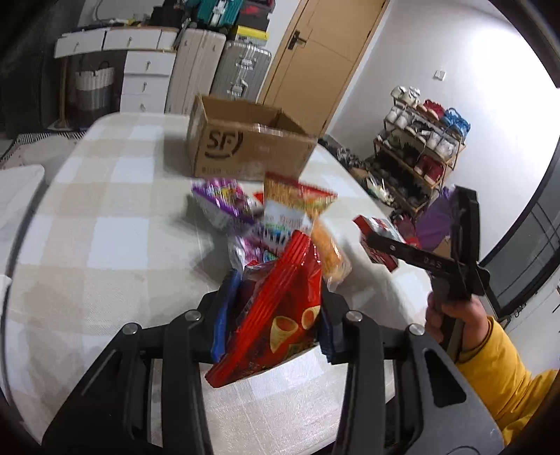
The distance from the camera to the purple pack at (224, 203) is 22.2 centimeters.
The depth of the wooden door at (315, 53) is 165.8 centimeters.
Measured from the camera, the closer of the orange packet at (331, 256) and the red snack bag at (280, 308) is the red snack bag.
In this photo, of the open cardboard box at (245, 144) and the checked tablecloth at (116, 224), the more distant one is the open cardboard box.
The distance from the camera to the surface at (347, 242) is 33.1 centimeters.
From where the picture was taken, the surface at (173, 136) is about 38.0 centimeters away.
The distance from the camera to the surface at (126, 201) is 22.6 centimeters.
